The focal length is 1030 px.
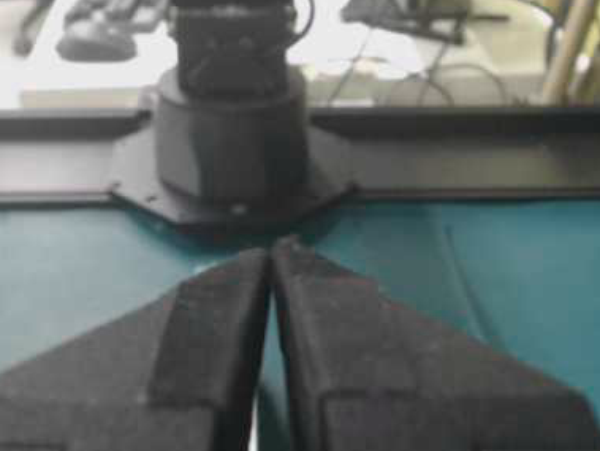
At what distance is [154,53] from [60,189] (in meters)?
0.543

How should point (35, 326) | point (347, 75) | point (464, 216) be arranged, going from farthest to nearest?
point (347, 75)
point (464, 216)
point (35, 326)

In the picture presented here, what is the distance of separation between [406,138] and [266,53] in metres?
0.268

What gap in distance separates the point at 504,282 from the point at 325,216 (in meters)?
0.152

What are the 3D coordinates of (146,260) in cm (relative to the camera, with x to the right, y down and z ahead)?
(-11.1, 2.5, 73.7)

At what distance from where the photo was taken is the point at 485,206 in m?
0.835

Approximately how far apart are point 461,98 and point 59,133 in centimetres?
62.9

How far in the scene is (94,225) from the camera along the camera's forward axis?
0.778m

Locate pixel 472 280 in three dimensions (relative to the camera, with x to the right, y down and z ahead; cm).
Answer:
(12.1, 3.9, 73.3)

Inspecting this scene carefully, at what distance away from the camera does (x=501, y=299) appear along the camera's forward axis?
2.343 feet

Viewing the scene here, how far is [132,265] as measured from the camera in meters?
0.732

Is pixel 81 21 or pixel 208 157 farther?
pixel 81 21

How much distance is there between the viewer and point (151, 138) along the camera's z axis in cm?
87.0

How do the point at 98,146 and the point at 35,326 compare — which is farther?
the point at 98,146

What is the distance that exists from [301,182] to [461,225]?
0.127 meters

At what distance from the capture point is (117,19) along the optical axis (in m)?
1.410

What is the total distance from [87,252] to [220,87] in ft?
0.505

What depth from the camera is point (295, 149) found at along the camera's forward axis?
773 mm

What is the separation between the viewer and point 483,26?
1.667 meters

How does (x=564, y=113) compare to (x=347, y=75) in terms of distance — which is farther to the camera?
(x=347, y=75)

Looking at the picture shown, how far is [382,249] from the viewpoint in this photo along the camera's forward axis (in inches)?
30.14

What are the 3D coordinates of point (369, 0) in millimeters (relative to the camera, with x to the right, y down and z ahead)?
(104, -339, 1571)

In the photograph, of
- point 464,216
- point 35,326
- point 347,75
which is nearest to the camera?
point 35,326
